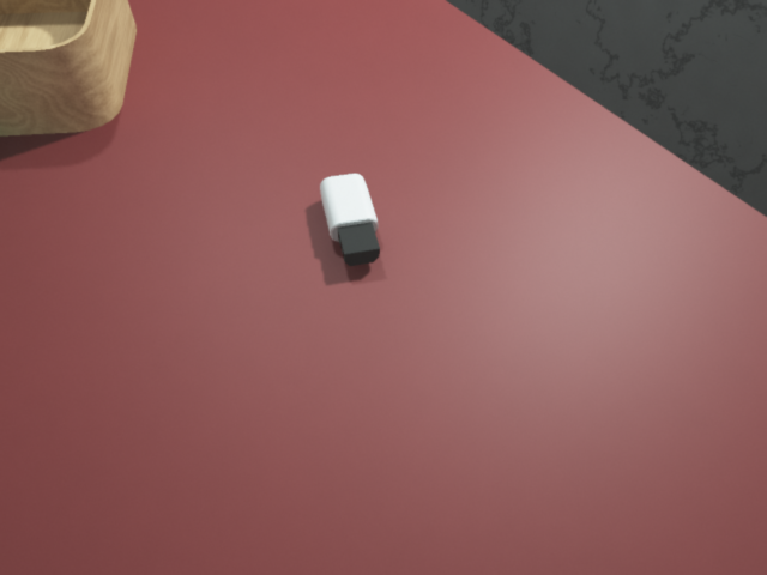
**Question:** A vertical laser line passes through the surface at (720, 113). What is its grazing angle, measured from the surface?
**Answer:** 0 deg

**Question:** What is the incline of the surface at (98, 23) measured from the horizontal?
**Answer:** 90 deg

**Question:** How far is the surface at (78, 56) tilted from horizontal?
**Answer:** 90 deg

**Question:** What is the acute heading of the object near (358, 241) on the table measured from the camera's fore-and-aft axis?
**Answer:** 18 deg

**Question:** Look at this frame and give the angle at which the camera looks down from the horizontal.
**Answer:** 55 deg

